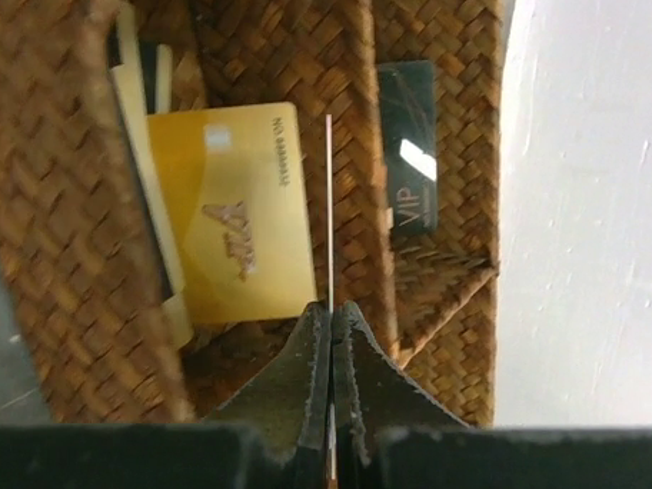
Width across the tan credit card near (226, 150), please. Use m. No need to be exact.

0.05 m

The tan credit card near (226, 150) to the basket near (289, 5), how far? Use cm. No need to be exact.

5 cm

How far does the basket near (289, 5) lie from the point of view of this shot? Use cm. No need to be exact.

20 cm

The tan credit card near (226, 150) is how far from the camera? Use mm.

216 mm

